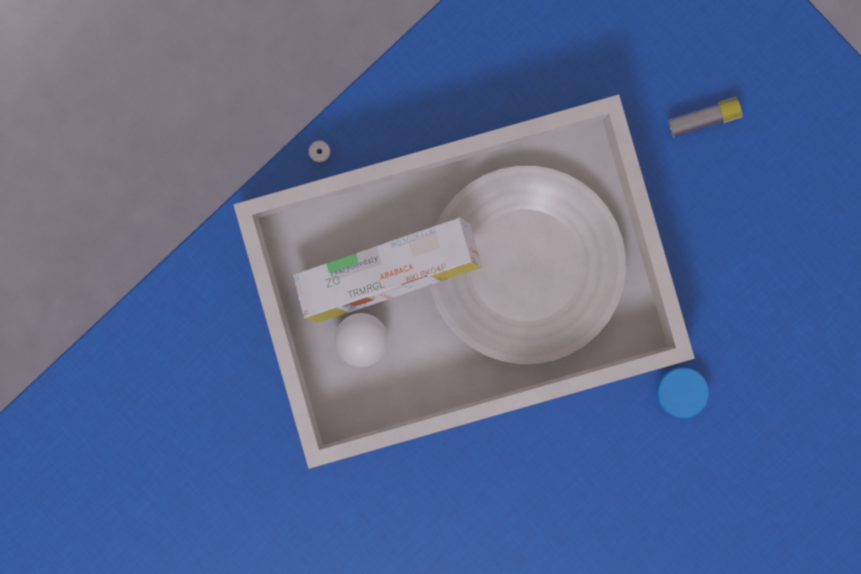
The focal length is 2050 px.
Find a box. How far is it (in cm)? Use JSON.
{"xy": [387, 270], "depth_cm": 194.9}
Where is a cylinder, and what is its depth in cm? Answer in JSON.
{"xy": [682, 392], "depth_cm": 199.4}
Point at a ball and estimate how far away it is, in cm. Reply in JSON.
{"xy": [360, 340], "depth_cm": 196.2}
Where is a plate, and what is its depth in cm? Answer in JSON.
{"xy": [533, 265], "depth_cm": 201.0}
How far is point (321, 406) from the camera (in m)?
2.013
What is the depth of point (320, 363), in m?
2.013
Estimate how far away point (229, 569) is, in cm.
201.4
